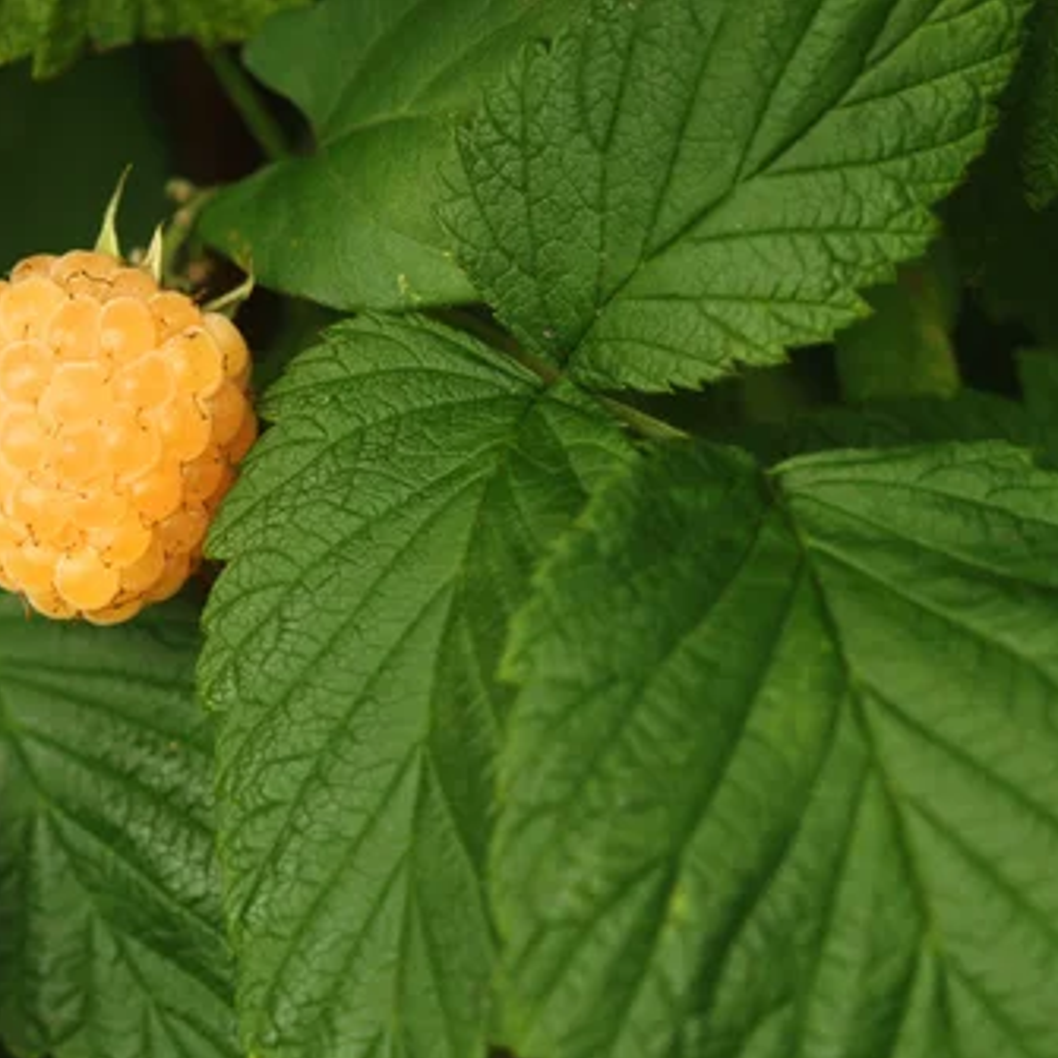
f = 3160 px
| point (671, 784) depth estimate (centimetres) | 15.7 |
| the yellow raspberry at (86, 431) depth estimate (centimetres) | 17.6 |
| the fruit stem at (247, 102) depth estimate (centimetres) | 21.3 |
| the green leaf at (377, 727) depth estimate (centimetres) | 16.8 |
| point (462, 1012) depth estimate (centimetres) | 16.3 |
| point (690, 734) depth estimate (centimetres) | 15.8 |
